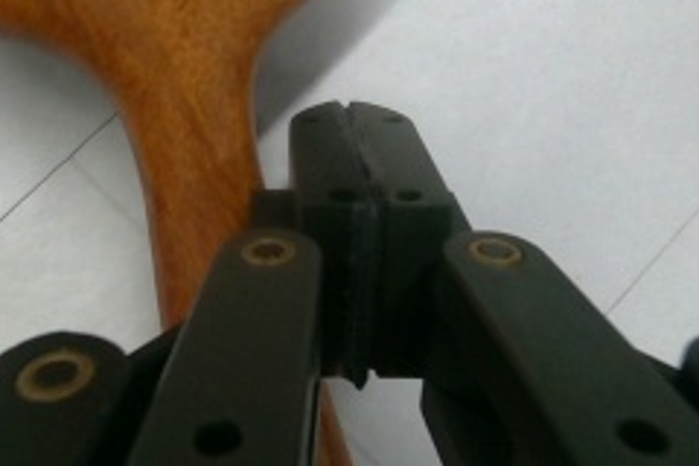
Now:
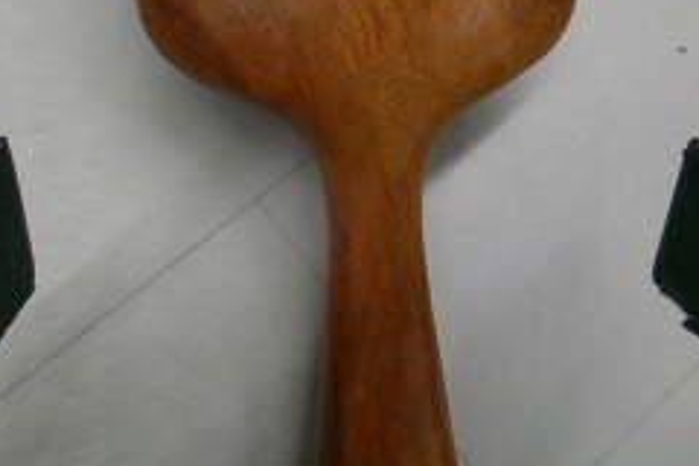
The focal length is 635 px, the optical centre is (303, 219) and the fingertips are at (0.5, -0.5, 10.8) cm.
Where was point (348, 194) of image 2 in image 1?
[150, 140]
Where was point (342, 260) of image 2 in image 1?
[159, 223]
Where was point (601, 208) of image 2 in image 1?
[496, 127]
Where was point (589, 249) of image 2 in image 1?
[488, 177]
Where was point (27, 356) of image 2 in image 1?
out of view
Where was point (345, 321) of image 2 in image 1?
[175, 297]
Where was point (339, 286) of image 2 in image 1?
[161, 255]
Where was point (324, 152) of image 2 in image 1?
[111, 91]
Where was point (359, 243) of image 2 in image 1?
[174, 200]
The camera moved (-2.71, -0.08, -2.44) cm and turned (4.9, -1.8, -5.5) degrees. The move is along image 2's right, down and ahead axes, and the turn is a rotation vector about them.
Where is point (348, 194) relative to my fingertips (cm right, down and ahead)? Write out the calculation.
In image 1: (150, 140)
Lens distortion: small
Without the rotation = (150, 140) rotated by (-4.9, 1.8, 5.5) degrees = (178, 182)
Parallax in x = 178 − 348 = -170 px
Pixels from centre = 178 − 303 = -125 px
Depth = (focal length × move right − pixels from centre × move ahead) / parallax = (635 × (-2.71) − (-125) × (-2.44)) / (-170) = (-1720.85 − 305) / (-170) = -2025.85 / (-170) = 11.9 cm
Right of the camera = (x − centre x) × depth / focal length = (348 − 303) × 11.9 / 635 = 0.8 cm
Down from the camera = (y − centre y) × depth / focal length = (194 − 219) × 11.9 / 635 = -0.5 cm
Offset = (right, down, depth) − fingertips = (0.8, -0.5, 11.9) − (0.5, -0.5, 10.8) = (0.3, 0.0, 1.1) cm
Between the fingers? maybe
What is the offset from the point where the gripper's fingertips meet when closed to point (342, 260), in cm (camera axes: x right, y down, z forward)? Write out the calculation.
In image 1: (159, 223)
Lens distortion: small
Without the rotation = (159, 223) rotated by (-4.9, 1.8, 5.5) degrees = (177, 264)
Parallax in x = 177 − 342 = -165 px
Pixels from centre = 177 − 303 = -126 px
Depth = (focal length × move right − pixels from centre × move ahead) / parallax = (635 × (-2.71) − (-126) × (-2.44)) / (-165) = (-1720.85 − 307.44) / (-165) = -2028.29 / (-165) = 12.3 cm
Right of the camera = (x − centre x) × depth / focal length = (342 − 303) × 12.3 / 635 = 0.8 cm
Down from the camera = (y − centre y) × depth / focal length = (260 − 219) × 12.3 / 635 = 0.8 cm
Offset = (right, down, depth) − fingertips = (0.8, 0.8, 12.3) − (0.5, -0.5, 10.8) = (0.3, 1.3, 1.5) cm
Between the fingers? maybe
